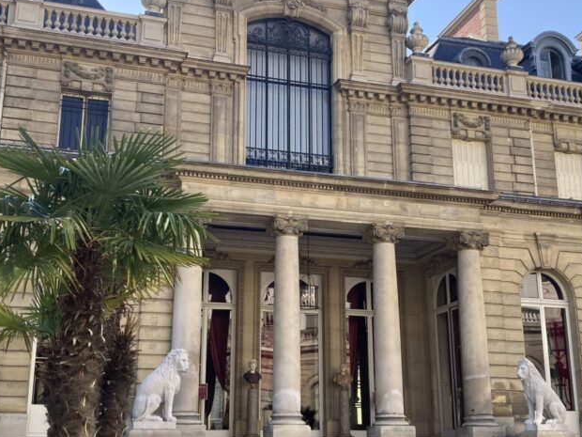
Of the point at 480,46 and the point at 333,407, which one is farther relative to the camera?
the point at 480,46

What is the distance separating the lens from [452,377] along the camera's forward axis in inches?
858

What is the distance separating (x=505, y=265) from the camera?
20.7 metres

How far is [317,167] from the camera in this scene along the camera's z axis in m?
23.0

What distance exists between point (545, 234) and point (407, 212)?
178 inches

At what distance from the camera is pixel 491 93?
24664 mm

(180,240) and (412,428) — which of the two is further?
(412,428)

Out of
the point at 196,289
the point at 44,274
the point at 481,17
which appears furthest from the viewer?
the point at 481,17

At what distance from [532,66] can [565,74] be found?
1203 mm

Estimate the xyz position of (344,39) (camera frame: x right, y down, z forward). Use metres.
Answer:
(1.64, -5.56, 24.18)

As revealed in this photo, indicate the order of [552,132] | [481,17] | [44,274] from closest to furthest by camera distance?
[44,274] < [552,132] < [481,17]

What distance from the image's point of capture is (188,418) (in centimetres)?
1662

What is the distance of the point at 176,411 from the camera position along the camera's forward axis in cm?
1669

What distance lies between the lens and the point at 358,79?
23612 mm

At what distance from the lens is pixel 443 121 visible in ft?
79.2

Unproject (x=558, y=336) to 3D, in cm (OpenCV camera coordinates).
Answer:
(727, 321, 2141)

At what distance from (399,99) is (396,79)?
64 centimetres

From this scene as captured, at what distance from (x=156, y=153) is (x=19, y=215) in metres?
1.60

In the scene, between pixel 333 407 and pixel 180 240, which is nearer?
pixel 180 240

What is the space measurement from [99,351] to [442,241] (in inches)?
560

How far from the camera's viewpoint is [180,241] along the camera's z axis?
8260 millimetres

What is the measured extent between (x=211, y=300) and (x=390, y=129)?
24.5 feet

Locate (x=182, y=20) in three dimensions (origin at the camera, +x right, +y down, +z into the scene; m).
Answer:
(-3.18, -5.81, 22.82)
